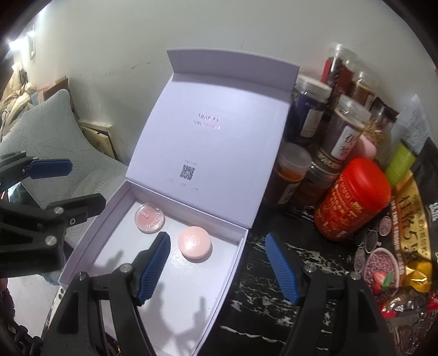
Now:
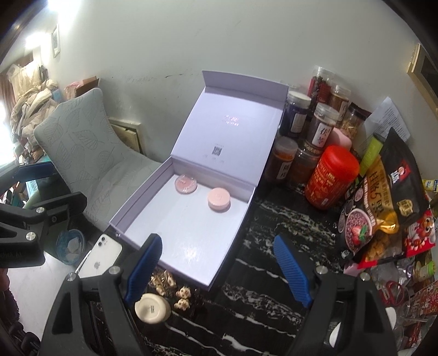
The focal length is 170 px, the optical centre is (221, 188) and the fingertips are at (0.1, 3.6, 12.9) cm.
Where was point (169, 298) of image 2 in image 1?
out of view
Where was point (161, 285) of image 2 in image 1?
out of view
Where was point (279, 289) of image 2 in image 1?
[278, 354]
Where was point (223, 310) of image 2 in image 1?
out of view
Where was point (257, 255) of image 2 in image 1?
[251, 319]
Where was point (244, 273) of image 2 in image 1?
[233, 344]
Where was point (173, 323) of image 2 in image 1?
out of view
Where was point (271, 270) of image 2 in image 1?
[268, 335]
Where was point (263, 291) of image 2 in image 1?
out of view
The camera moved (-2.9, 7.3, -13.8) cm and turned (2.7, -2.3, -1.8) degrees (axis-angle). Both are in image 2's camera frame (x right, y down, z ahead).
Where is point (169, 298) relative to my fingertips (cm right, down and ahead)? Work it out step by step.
In image 1: out of view, so can't triangulate
Depth ≈ 25.0 cm
Right of the camera ≈ -9.5 cm
Down from the camera ≈ 20.0 cm
Offset = (right, down, depth) - fingertips = (-9.5, 20.0, 25.0) - (0.1, 3.6, 12.9) = (-9.6, 16.4, 12.1) cm
Is that point where the fingertips would close? no
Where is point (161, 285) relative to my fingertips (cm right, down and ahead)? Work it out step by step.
In image 1: out of view, so can't triangulate
Depth ≈ 24.9 cm
Right of the camera ≈ -10.4 cm
Down from the camera ≈ 16.9 cm
Offset = (right, down, depth) - fingertips = (-10.4, 16.9, 24.9) - (0.1, 3.6, 12.9) = (-10.5, 13.3, 12.0) cm
Is that point where the fingertips would close? no
